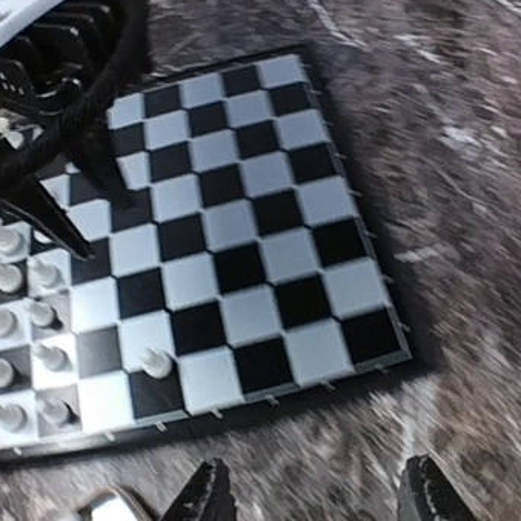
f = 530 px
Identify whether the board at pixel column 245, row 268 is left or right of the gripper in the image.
left
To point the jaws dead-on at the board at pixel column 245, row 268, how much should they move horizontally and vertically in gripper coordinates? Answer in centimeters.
4.4 centimetres left, then 7.9 centimetres down
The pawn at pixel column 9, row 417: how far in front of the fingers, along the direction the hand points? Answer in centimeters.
about 12.2 centimetres
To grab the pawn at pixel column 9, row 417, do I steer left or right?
left
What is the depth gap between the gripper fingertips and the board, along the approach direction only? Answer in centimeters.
about 21.1 centimetres
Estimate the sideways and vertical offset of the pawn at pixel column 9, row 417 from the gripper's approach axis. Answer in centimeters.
18.2 centimetres left, then 13.4 centimetres down
